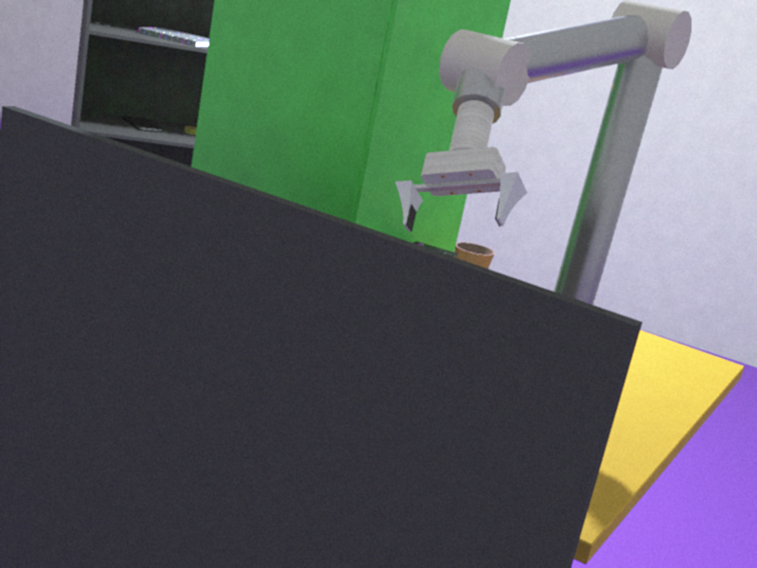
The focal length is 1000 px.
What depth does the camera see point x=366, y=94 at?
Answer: Approx. 4.6 feet.
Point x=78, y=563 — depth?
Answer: Approx. 4.9 feet.
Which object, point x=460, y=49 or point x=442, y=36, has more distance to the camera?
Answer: Point x=442, y=36.
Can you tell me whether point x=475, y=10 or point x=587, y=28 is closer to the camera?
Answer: Point x=587, y=28.
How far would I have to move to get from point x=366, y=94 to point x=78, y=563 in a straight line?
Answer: Approx. 2.7 feet.
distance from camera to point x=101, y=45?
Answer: Approx. 9.4 feet.
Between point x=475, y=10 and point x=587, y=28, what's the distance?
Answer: Approx. 0.9 feet.
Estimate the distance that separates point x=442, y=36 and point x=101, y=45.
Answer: Approx. 5.5 feet.
